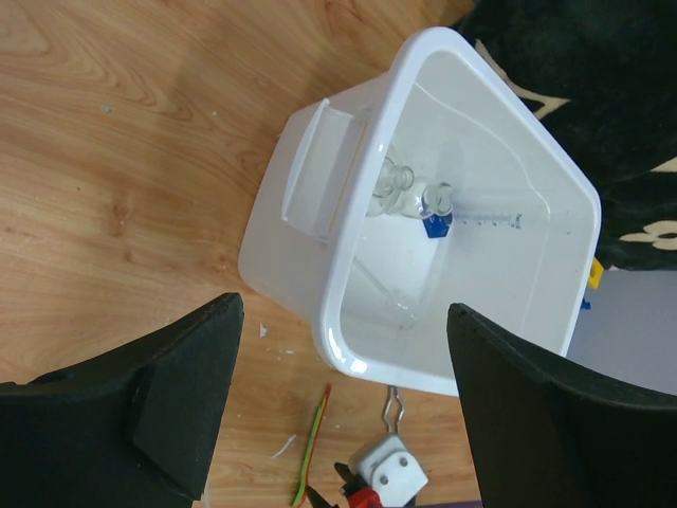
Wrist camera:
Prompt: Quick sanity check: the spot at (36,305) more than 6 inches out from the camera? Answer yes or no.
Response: Yes

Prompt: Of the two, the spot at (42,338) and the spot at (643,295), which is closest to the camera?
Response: The spot at (42,338)

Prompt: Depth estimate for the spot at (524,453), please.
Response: About 3.3 inches

